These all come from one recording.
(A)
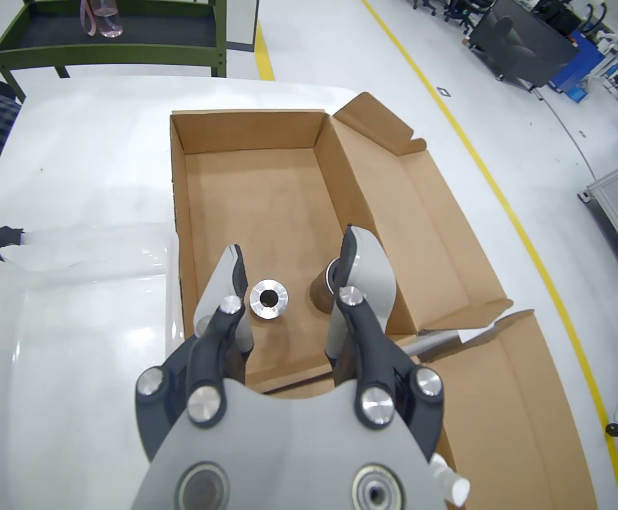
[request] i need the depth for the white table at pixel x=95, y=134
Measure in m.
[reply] Around 0.322 m.
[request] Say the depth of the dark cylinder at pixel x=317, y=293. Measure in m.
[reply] Around 0.260 m.
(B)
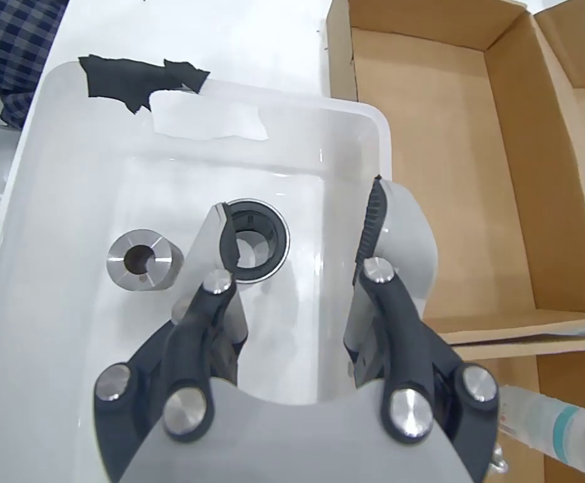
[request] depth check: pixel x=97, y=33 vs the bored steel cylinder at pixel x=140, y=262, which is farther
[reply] Pixel x=97, y=33.
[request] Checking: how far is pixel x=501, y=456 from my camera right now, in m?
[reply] Around 0.257 m.
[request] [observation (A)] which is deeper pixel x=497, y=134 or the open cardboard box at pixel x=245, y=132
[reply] Pixel x=497, y=134.
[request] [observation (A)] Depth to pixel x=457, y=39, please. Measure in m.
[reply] Around 2.797 m.
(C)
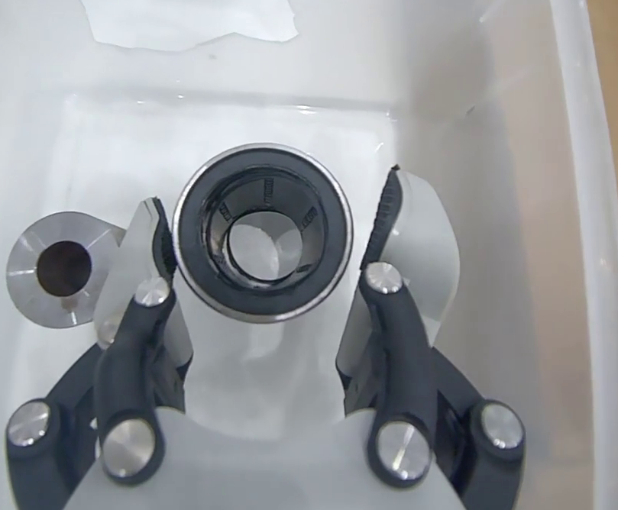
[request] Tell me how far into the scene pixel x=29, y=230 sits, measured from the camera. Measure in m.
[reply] Around 0.113 m.
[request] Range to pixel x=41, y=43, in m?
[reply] Around 0.129 m.
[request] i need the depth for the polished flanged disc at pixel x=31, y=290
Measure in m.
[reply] Around 0.112 m.
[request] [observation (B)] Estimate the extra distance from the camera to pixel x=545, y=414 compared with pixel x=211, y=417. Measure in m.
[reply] Around 0.149 m.
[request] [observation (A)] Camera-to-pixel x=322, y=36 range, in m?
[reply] Around 1.842 m.
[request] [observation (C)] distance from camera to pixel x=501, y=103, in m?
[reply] Around 0.112 m.
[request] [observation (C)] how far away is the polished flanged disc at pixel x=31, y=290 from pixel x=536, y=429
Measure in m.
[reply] Around 0.152 m.
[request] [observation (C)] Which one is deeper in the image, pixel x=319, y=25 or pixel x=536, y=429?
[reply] Pixel x=319, y=25.
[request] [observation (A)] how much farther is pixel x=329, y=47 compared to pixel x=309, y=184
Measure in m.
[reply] Around 1.421 m.
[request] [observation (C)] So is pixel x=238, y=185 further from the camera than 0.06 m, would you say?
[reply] Yes.
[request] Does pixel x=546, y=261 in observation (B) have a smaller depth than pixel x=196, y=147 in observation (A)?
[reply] Yes.
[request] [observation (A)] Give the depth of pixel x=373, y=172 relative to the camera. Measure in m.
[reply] Around 0.332 m.
